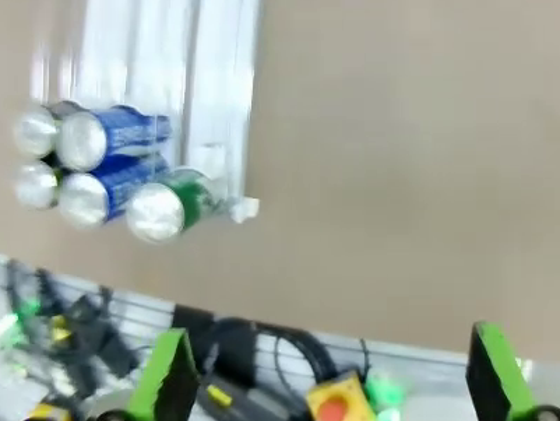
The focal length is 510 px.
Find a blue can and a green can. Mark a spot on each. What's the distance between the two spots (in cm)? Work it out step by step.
Blue can: pixel (95, 137), depth ≈ 39.7 cm
Green can: pixel (166, 206), depth ≈ 39.5 cm
Offset across the image ≈ 8.9 cm
Depth offset = 39.7 − 39.5 = 0.2 cm
Total distance = √(offset across the image² + depth offset²) = √(8.9² + 0.2²) = 8.9 cm
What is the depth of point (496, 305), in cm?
52.2
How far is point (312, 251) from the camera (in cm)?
53.7
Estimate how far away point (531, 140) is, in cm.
48.9
